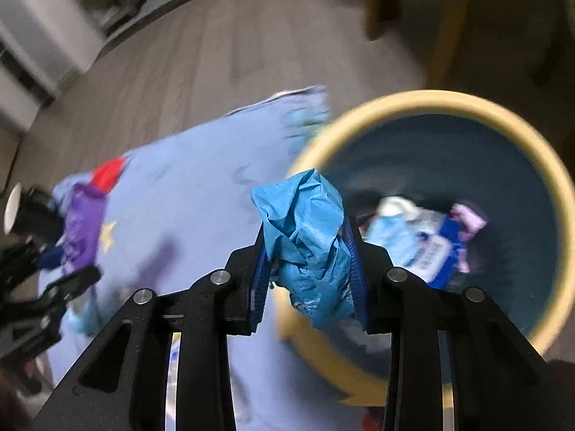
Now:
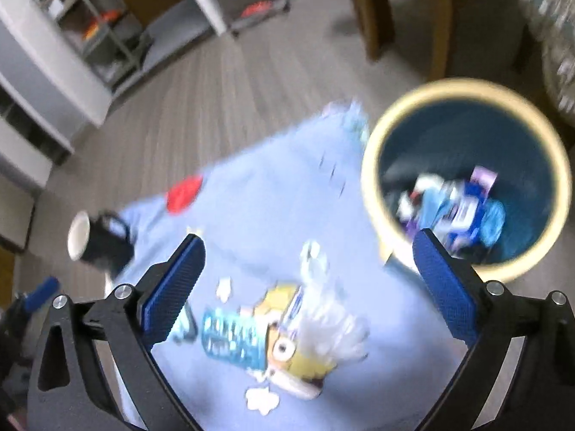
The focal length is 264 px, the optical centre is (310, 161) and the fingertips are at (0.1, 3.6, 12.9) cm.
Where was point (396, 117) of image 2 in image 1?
[359, 122]
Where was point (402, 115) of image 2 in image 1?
[368, 120]
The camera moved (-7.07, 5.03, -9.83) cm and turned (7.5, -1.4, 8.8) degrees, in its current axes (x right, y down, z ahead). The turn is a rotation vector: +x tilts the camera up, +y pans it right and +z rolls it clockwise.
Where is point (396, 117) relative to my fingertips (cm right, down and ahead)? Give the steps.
In image 1: (359, 122)
Lens distortion: too large to triangulate
Estimated depth ≈ 32.4 cm
Right of the camera ≈ 11.1 cm
Down from the camera ≈ -5.7 cm
Offset = (right, down, depth) - fingertips = (11.1, -5.7, 32.4) - (0.1, 3.6, 12.9) = (11.0, -9.3, 19.5) cm
Would closing now pinch that exact spot? no
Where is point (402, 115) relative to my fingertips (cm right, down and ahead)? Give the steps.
In image 1: (368, 120)
Lens distortion: too large to triangulate
Estimated depth ≈ 32.6 cm
Right of the camera ≈ 12.0 cm
Down from the camera ≈ -6.1 cm
Offset = (right, down, depth) - fingertips = (12.0, -6.1, 32.6) - (0.1, 3.6, 12.9) = (11.9, -9.7, 19.7) cm
Would closing now pinch that exact spot? no
